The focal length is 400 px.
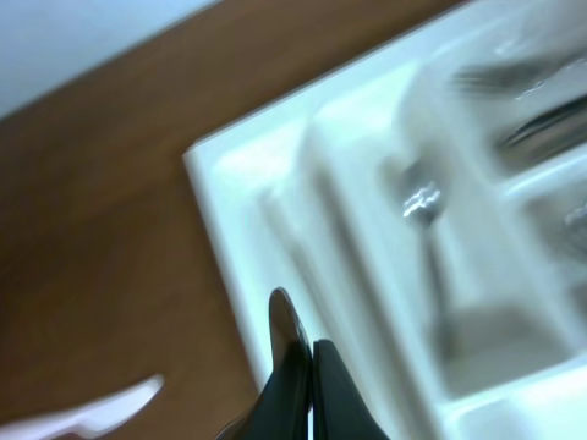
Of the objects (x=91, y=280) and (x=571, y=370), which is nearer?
(x=571, y=370)

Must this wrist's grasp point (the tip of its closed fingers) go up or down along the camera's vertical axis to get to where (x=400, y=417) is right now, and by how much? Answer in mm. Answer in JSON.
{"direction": "down", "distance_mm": 99}

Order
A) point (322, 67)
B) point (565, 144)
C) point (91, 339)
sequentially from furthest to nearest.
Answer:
point (91, 339)
point (322, 67)
point (565, 144)

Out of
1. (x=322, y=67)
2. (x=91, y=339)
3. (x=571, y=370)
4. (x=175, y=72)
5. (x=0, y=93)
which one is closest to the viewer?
(x=571, y=370)

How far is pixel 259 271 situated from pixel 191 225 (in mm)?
97

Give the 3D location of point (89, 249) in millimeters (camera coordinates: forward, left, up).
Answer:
(372, 186, -27)

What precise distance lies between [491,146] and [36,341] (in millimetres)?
418

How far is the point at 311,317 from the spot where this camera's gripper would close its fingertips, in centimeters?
20.3

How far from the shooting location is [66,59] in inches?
15.47

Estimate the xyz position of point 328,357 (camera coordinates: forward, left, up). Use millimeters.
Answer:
(81, -7, -28)

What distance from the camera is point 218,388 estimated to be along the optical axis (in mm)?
307

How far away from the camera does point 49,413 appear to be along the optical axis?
35.1 cm

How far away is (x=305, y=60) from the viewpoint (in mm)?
337

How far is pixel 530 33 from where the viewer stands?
258 millimetres

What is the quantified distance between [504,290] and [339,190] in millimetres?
130

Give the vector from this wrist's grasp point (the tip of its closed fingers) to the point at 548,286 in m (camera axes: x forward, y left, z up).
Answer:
(0.114, -0.136, -0.003)

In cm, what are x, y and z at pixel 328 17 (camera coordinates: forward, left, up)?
(33.8, -3.0, 17.3)

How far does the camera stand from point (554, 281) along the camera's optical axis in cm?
20.9

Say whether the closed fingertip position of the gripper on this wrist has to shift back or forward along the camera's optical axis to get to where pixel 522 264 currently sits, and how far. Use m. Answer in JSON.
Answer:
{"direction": "forward", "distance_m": 0.123}

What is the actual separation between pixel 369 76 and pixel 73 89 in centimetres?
31.8

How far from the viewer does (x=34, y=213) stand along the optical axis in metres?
0.402

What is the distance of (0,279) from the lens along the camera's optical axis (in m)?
0.399

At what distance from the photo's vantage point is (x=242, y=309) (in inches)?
10.46

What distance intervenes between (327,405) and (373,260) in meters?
0.221

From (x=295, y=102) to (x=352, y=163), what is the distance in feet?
0.193

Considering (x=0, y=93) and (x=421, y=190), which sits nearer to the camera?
(x=421, y=190)

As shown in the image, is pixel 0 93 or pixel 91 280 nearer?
pixel 91 280
